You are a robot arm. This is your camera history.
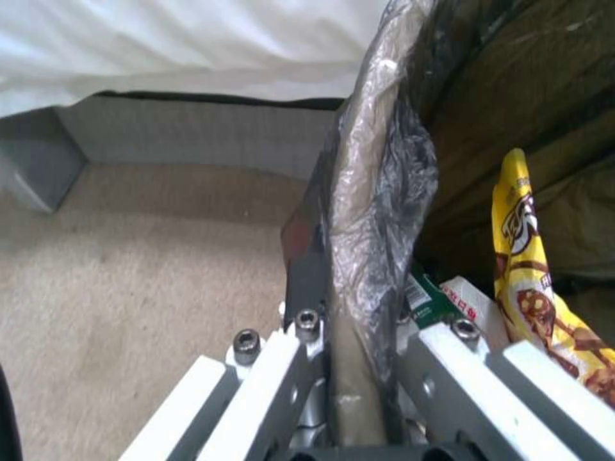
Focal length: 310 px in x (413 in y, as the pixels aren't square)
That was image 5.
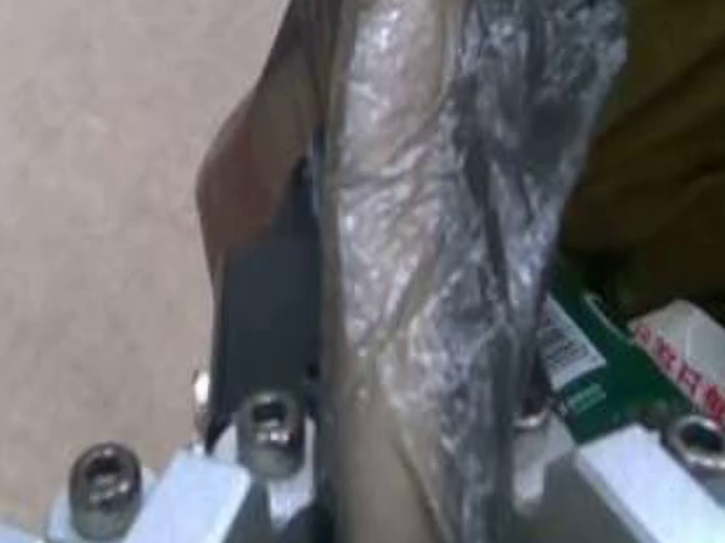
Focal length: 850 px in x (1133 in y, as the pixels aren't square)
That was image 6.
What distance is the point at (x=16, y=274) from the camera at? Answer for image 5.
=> I'd say 21.2in.
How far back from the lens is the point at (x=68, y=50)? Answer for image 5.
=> The point at (x=68, y=50) sits about 14.4in away.
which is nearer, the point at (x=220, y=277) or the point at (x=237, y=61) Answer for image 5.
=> The point at (x=237, y=61), I think.
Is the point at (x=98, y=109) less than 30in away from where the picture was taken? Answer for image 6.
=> Yes.
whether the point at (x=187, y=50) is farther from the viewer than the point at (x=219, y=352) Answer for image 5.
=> No.
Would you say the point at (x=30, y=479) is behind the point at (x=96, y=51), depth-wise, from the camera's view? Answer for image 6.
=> No.
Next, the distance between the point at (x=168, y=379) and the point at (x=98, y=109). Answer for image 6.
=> They're about 6.8in apart.
